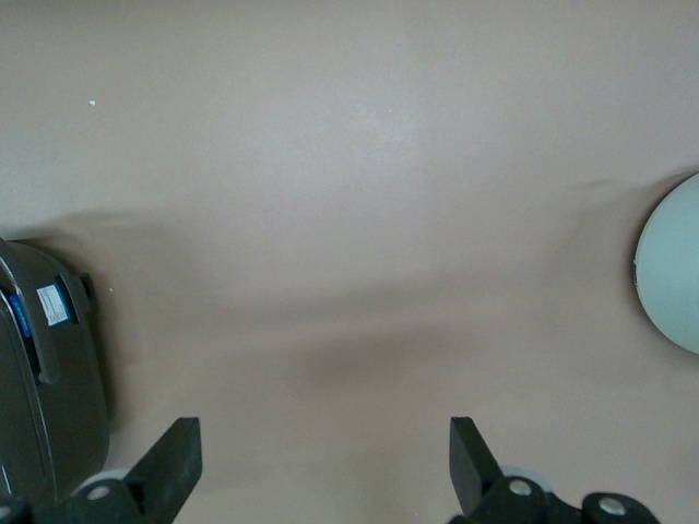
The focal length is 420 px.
Query: I'm checking: the spot at (114, 437) further than 27 centimetres from the camera? (yes/no)
Result: Yes
Query: For this image, determine the depth of the spot at (660, 426).
Result: It's 58.5 centimetres away.
Query: What distance separates the spot at (85, 326) from the camera?
Result: Somewhere near 52.9 centimetres.
Query: Calculate the distance from the spot at (660, 426) to the spot at (50, 328).
Result: That's roughly 78.9 centimetres.
